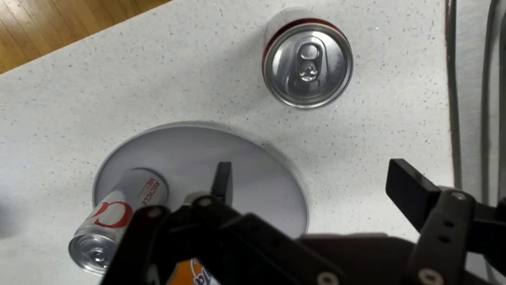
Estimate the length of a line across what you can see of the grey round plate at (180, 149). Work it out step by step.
Real size ≈ 22.2 cm
Opposite edges: (107, 158), (301, 189)
Size in pixels = sqrt((301 - 107)^2 + (189 - 158)^2) = 196 px
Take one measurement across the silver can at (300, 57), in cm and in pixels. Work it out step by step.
Real size ≈ 5.5 cm
Opposite edges: (263, 55), (352, 62)
Size in pixels = sqrt((352 - 263)^2 + (62 - 55)^2) = 89 px
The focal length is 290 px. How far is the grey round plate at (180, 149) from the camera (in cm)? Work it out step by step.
Distance from the camera = focal length * real size / size in pixels = 290 * 22.2 / 196 = 32.8 cm
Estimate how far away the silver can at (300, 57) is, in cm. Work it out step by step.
Distance from the camera = focal length * real size / size in pixels = 290 * 5.5 / 89 = 17.9 cm
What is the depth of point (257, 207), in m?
0.360
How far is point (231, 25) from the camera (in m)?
0.262
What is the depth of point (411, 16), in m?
0.253
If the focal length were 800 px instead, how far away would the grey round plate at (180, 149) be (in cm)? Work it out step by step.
Distance from the camera = focal length * real size / size in pixels = 800 * 22.2 / 196 = 90.6 cm
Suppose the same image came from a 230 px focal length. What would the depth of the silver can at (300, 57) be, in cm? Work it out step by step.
Distance from the camera = focal length * real size / size in pixels = 230 * 5.5 / 89 = 14.2 cm
